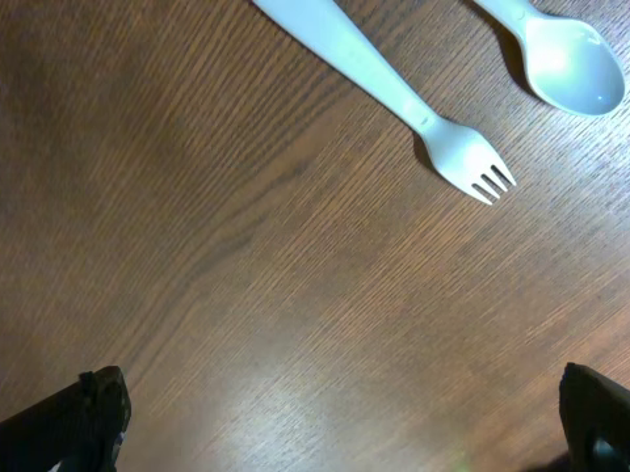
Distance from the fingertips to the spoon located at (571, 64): 7 inches.
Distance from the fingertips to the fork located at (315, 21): 6 inches.
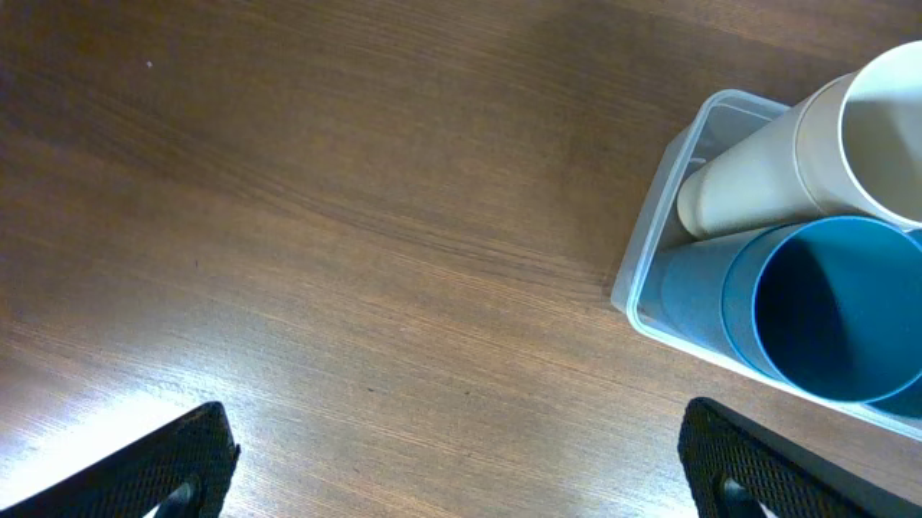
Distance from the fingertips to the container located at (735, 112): 13 inches.
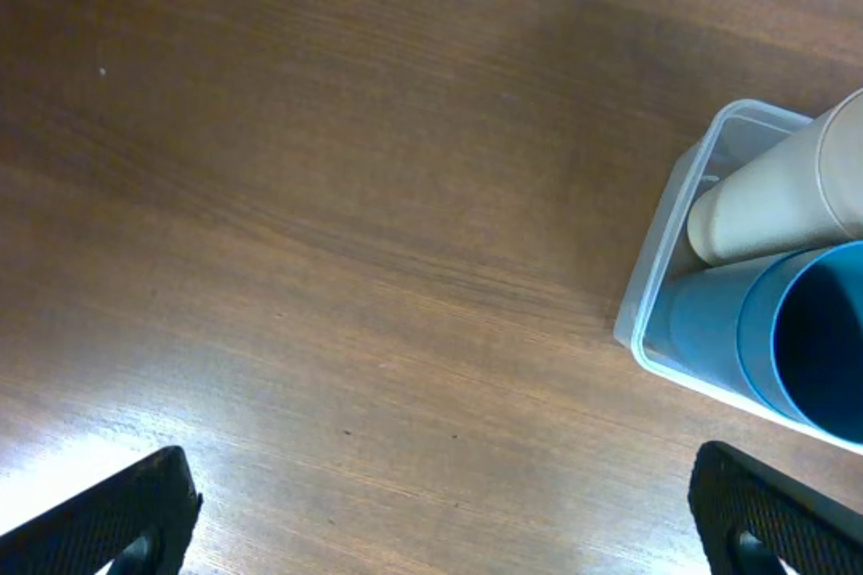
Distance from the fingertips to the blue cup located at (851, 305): 11 inches.
